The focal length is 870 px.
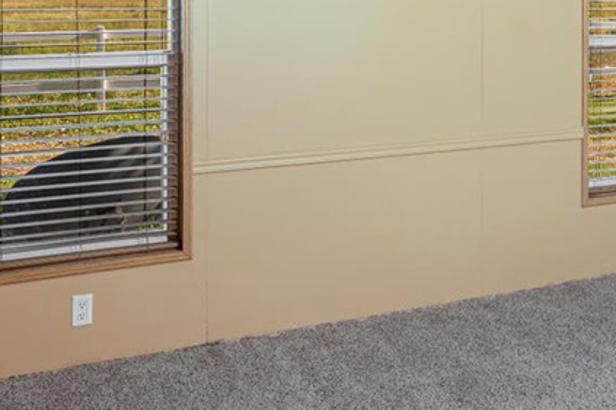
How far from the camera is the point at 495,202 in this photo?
4.15 meters

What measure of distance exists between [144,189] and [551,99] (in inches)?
76.4

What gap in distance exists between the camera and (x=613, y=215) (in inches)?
171

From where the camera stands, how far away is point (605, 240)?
14.2ft

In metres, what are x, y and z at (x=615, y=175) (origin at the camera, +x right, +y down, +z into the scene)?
(1.62, -0.15, 4.43)

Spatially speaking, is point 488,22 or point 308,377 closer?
point 308,377

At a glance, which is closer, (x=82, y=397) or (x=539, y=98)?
(x=82, y=397)

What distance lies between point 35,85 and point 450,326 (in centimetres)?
195

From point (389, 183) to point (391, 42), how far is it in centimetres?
64

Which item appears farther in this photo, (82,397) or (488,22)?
(488,22)

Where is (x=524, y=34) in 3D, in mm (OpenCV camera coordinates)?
(1044, -824, 4064)

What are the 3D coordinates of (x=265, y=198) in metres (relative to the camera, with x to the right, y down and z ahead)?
(-0.17, -0.03, 3.82)

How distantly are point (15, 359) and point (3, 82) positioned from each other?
1.06 meters

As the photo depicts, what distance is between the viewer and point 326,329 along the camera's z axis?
3873mm

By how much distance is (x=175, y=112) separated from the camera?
3.75 meters

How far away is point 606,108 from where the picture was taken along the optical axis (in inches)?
172

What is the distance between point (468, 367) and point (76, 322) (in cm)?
154

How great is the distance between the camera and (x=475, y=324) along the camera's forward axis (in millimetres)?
3806

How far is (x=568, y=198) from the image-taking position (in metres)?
4.26

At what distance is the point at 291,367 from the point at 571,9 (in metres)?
2.16

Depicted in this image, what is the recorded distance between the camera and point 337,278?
3959 mm
